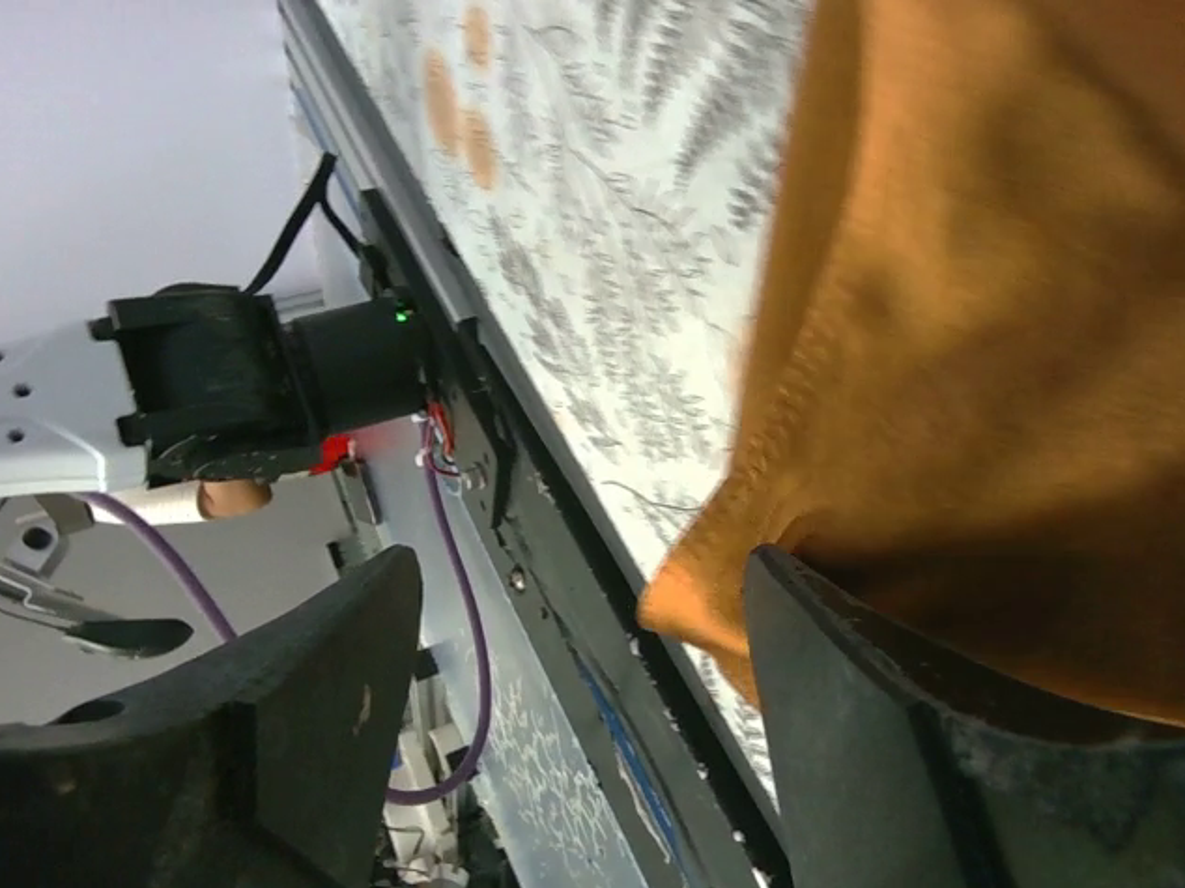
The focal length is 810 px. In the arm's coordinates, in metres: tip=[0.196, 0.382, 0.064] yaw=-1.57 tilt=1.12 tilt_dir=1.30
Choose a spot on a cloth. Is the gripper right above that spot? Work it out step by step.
Cloth: at (1053, 444)
Spot straight below the gripper: (730, 504)
Gap right in the image ≈ 0.046 m
Gap up in the image ≈ 0.038 m
Image right, in the arm's axes = (cos(yaw), sin(yaw)) = (cos(-1.57), sin(-1.57)) = (0.001, -1.000)
Image up, in the arm's axes = (-sin(yaw), cos(yaw)) = (1.000, 0.001)
Move = gap right * image right + gap up * image up = 0.046 * (0.001, -1.000) + 0.038 * (1.000, 0.001) = (0.038, -0.046) m
New position = tip + move = (0.196, 0.382) + (0.038, -0.046) = (0.234, 0.336) m
Length of the move = sqrt(0.038^2 + (-0.046)^2) = 0.060 m
Lined up (within 0.02 m)? 0.060 >= 0.02, so no
